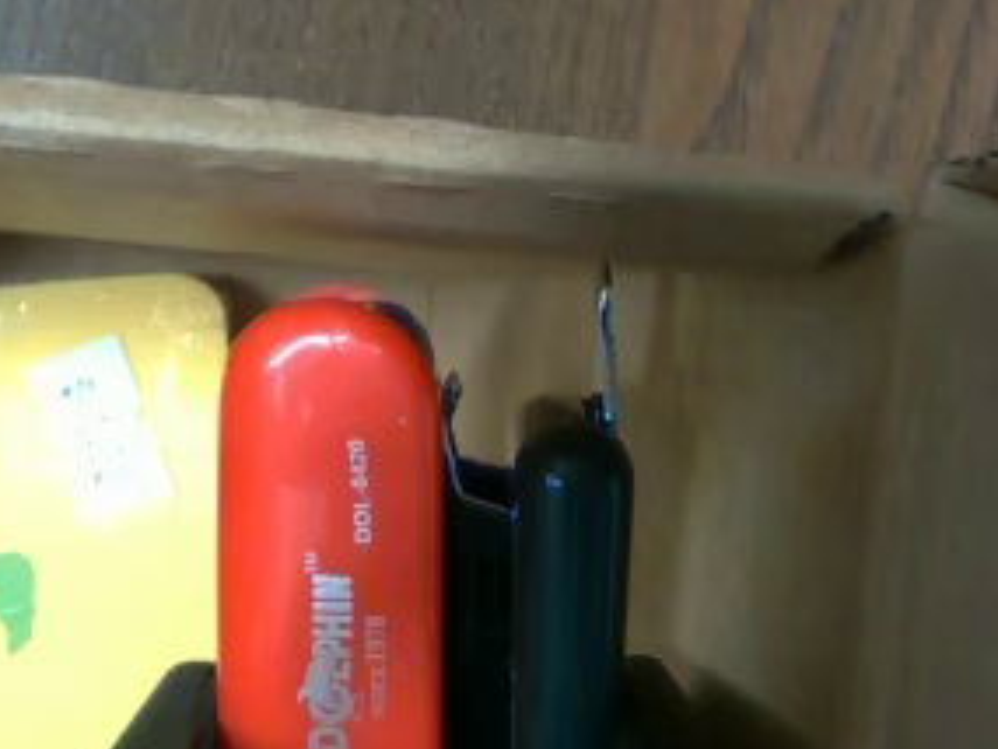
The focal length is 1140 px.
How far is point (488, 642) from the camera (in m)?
0.079
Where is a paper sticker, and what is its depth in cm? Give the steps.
Position in the image: (85, 379)
Opposite edges: (72, 353), (130, 510)
Apparent size = √((130 − 72)² + (510 − 353)²) = 167 px
True size ≈ 2.2 cm
Depth = focal length × true size / apparent size = 1140 × 2.2 / 167 = 15.0 cm
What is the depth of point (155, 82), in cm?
15.7
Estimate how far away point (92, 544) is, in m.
0.145
